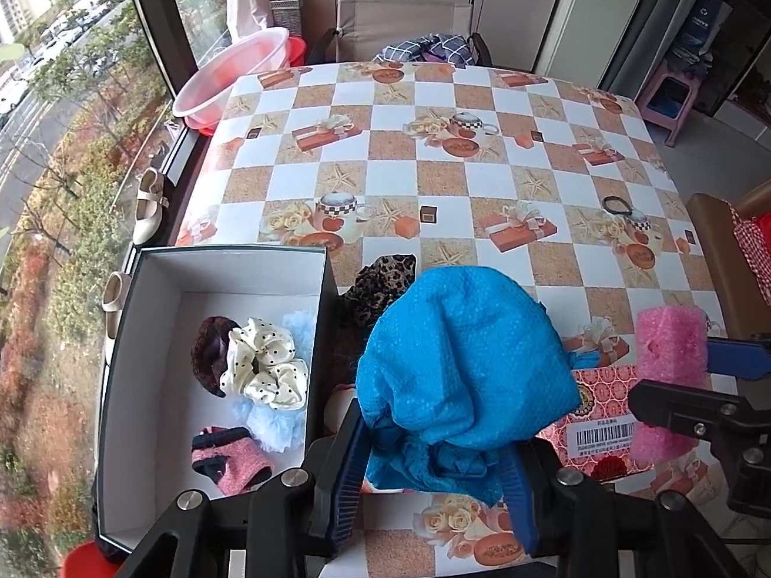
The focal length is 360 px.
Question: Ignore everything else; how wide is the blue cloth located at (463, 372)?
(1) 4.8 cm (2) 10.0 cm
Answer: 1

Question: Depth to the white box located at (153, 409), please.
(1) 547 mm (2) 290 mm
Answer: 2

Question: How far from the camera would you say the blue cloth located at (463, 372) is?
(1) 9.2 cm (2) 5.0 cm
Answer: 1

